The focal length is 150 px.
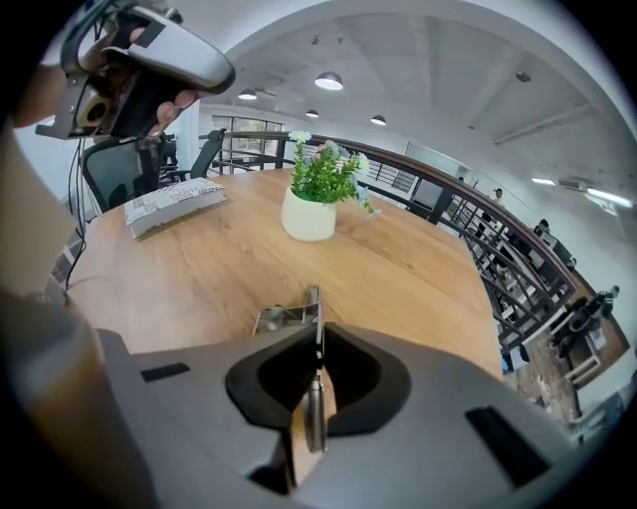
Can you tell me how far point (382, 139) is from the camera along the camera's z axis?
451.2 cm

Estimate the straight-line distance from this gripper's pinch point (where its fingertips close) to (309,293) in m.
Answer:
0.086

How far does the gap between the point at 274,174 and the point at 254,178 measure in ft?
0.421

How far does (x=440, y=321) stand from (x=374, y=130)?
21.119 feet

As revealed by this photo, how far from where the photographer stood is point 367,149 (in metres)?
0.763

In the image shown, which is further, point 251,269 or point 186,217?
point 186,217

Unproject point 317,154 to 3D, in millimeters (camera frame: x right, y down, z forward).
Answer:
(-10, -171, 238)

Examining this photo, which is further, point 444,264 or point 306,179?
point 444,264

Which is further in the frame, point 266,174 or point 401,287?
point 266,174

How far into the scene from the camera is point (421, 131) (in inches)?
149.56

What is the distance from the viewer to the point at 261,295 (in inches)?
6.90

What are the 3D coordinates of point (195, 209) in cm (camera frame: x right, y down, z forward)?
(-30.5, -10.1, 29.0)

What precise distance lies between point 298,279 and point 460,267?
0.449 metres

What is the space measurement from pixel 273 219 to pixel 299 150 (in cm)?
15.9

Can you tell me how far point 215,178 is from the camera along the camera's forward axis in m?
0.494

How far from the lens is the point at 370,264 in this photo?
10.54 inches

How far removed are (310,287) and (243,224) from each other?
0.653ft

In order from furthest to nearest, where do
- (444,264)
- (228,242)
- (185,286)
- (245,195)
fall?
(245,195) > (444,264) > (228,242) > (185,286)

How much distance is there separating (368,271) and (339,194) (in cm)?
13.9

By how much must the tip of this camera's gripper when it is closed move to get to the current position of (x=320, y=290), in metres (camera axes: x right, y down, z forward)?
(0.005, 0.002, 0.095)

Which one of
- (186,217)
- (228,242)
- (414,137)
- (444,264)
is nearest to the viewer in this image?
(228,242)

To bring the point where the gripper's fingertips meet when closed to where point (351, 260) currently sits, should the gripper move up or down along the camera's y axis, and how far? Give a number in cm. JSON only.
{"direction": "up", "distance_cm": 3.5}

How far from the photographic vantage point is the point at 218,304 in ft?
0.494

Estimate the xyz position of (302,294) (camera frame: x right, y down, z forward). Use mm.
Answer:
(-27, 57, 191)

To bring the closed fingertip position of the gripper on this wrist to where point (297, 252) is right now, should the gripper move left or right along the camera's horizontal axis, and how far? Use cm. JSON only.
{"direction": "left", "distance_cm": 3.7}

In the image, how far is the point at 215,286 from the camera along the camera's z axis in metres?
0.167

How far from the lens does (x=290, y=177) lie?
642mm
